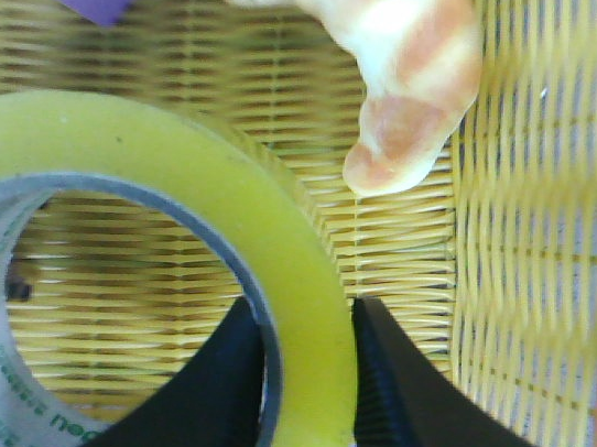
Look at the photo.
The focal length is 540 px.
the depth at the spot at 164,275? Give it in cm. -> 21.5 cm
delta depth the spot at 161,251 vs the spot at 4,308? Give it in cm. -> 7.4 cm
Work out how far the spot at 88,25 is from the camera's viewpoint. Give it in cm. -> 21.1 cm
How far is the spot at 176,359 from where the picture was taken? Give it in cm. -> 21.5 cm
What distance separates the spot at 169,12 from the camera? Give it in cm. -> 20.9 cm
How far away does the spot at 484,37 sit from the point where this was shot? Give it in cm. -> 19.7 cm
